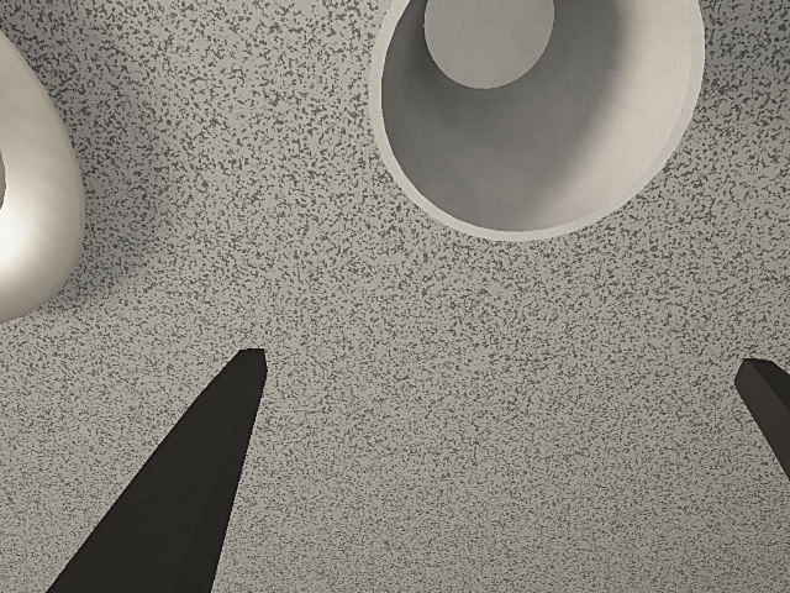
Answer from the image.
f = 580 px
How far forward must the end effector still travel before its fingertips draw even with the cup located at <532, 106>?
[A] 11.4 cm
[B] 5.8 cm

[A]

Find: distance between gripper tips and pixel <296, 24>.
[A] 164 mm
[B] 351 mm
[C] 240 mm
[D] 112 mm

[A]

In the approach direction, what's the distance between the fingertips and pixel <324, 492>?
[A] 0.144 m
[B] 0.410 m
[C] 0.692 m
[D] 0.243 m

[A]

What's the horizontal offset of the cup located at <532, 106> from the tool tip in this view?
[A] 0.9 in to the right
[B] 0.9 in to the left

[A]

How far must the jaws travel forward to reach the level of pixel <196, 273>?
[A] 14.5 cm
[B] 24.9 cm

[A]

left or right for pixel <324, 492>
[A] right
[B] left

[B]

